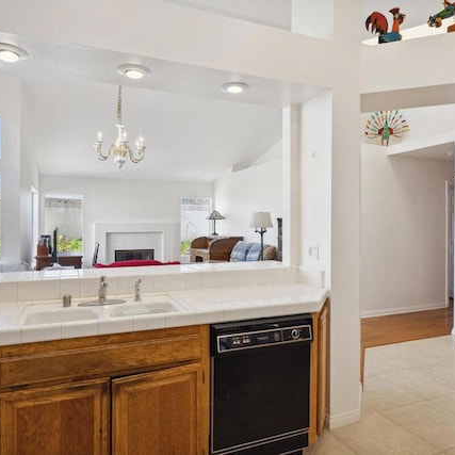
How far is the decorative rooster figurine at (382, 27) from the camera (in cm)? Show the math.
Opposite edges: (365, 21), (403, 21)
Real size ≈ 27.2 cm
Apparent size = 403 - 365 = 38 px
Focal length ≈ 370 px
Depth = focal length · real size / apparent size = 370 · 27.2 / 38 = 264.8 cm
